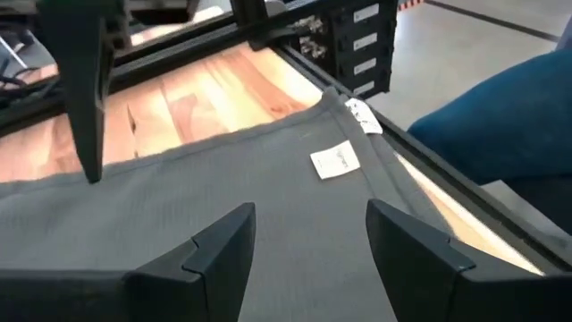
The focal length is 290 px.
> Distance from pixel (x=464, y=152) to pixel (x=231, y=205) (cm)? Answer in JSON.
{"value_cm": 52.0}
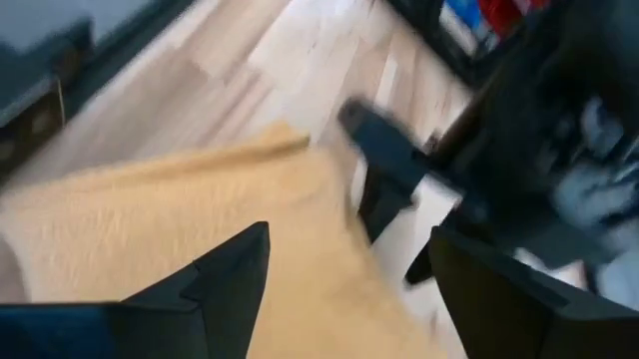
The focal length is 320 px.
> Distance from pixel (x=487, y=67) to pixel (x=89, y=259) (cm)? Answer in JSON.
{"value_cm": 56.2}
